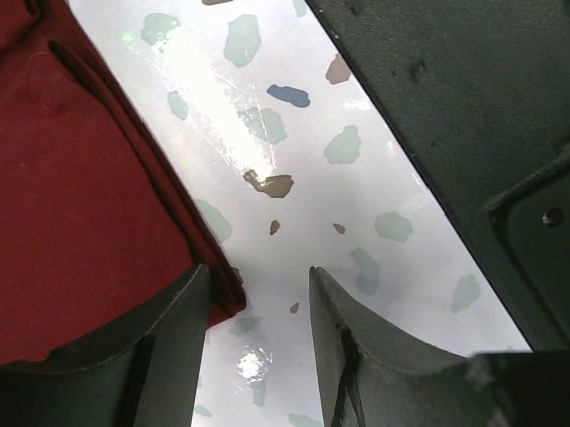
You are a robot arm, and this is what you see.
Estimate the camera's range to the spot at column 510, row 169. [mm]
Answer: 134 mm
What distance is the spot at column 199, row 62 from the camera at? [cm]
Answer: 14.8 cm
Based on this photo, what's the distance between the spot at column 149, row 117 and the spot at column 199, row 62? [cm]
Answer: 3.0 cm
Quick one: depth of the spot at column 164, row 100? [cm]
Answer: 15.3 cm
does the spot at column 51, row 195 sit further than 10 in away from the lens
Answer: no
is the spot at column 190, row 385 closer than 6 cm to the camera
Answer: no
